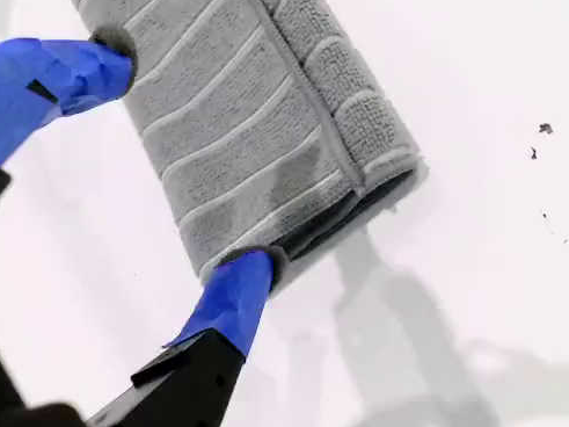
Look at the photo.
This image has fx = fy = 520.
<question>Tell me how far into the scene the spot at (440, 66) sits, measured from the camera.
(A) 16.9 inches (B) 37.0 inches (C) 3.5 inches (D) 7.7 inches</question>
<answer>D</answer>
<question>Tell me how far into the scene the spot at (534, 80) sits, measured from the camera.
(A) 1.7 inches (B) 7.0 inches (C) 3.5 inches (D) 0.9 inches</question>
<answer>B</answer>
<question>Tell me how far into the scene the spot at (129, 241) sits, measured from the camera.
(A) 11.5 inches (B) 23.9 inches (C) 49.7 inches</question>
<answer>A</answer>
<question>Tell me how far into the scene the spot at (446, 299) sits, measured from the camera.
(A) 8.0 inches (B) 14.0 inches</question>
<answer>A</answer>
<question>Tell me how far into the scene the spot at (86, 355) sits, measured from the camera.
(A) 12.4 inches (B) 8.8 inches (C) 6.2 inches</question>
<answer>A</answer>
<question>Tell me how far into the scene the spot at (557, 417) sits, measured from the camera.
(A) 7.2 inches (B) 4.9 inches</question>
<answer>A</answer>
